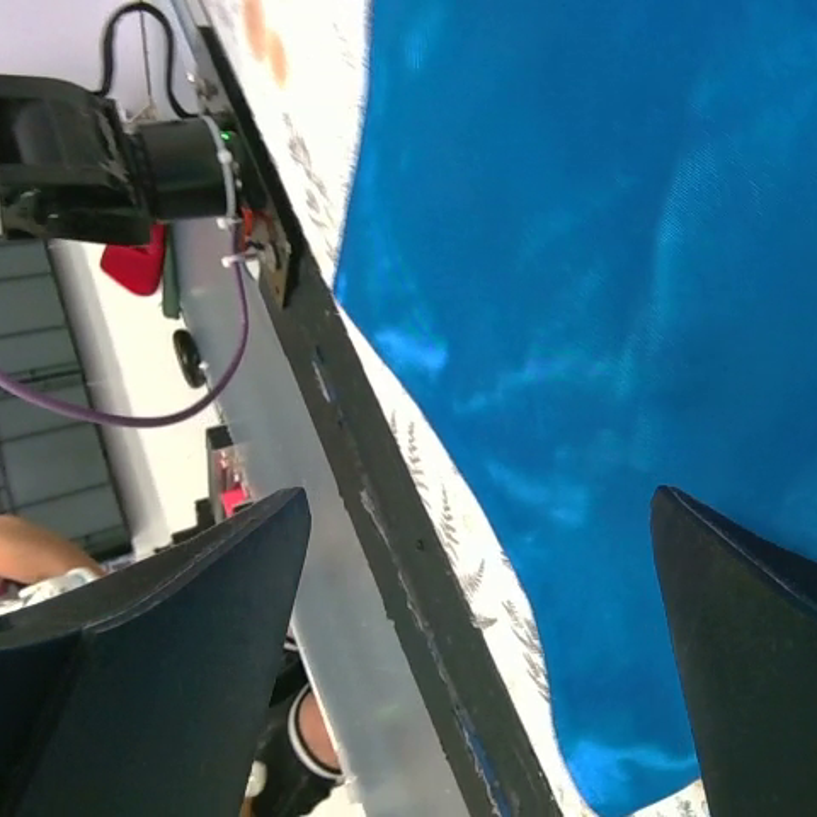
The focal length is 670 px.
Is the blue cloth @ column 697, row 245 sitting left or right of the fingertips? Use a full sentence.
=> In this image, the blue cloth @ column 697, row 245 sits on the gripper's right.
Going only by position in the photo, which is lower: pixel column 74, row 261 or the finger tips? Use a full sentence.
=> In the photo, the finger tips appear lower than pixel column 74, row 261.
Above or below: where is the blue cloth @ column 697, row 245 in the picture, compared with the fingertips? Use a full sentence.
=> The blue cloth @ column 697, row 245 appears above the fingertips in the picture.
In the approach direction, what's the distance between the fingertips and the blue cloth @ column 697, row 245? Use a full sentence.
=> The forward distance from the fingertips along the approach axis to the blue cloth @ column 697, row 245 is 40mm.
